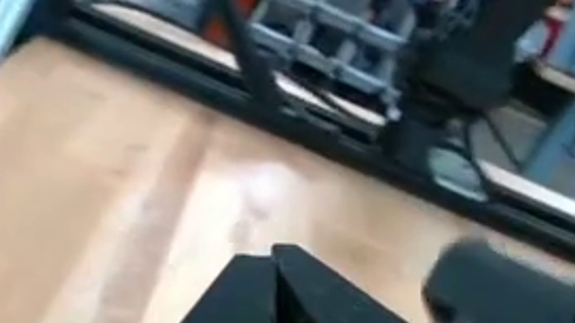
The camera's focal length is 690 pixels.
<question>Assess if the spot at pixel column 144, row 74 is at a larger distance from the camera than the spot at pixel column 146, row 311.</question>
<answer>yes</answer>
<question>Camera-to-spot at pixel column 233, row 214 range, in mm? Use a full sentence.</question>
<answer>From where the picture was taken, the spot at pixel column 233, row 214 is about 493 millimetres away.</answer>
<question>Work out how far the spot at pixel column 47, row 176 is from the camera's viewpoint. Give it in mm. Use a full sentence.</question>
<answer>The camera sees the spot at pixel column 47, row 176 at a depth of 432 millimetres.</answer>
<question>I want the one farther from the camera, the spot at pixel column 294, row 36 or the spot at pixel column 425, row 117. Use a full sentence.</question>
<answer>Ranking the spot at pixel column 294, row 36 and the spot at pixel column 425, row 117 by depth, the farther comes out as the spot at pixel column 294, row 36.</answer>
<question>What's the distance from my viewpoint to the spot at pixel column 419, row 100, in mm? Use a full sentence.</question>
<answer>Measured from the camera, the spot at pixel column 419, row 100 is 640 millimetres away.</answer>
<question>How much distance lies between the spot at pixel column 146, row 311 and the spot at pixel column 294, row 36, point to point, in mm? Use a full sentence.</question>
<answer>A straight line from the spot at pixel column 146, row 311 to the spot at pixel column 294, row 36 would be 1953 millimetres long.</answer>
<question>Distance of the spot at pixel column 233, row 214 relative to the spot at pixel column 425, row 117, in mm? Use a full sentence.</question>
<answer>Between the spot at pixel column 425, row 117 and the spot at pixel column 233, row 214, the distance is 238 millimetres.</answer>
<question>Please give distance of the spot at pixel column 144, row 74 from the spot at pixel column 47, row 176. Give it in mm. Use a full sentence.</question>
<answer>Taking depth into account, the spot at pixel column 144, row 74 and the spot at pixel column 47, row 176 are 218 millimetres apart.</answer>
